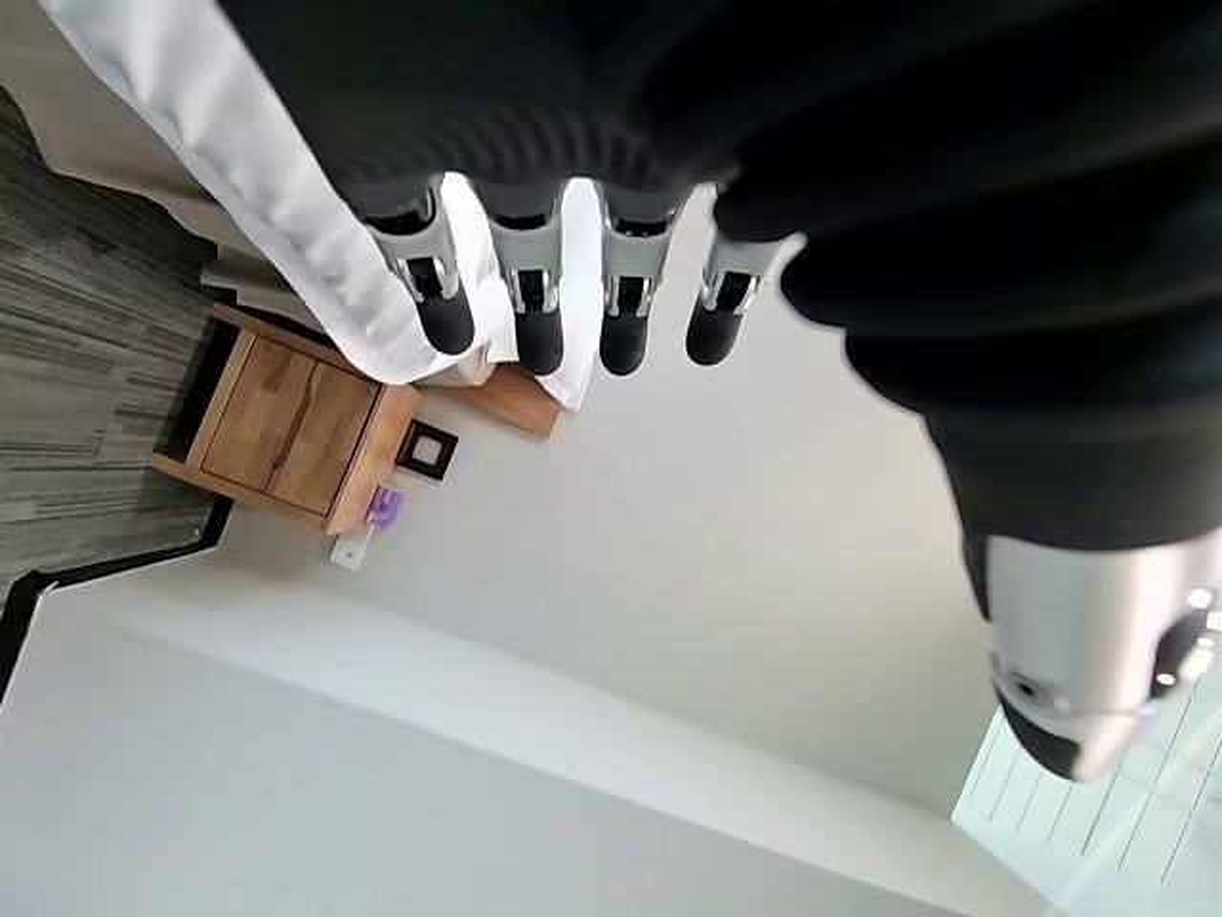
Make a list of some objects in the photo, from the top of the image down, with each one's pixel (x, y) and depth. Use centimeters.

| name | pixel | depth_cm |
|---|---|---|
| wooden nightstand | [291, 426] | 115.8 |
| black square frame | [419, 428] | 145.4 |
| white power outlet | [348, 549] | 145.8 |

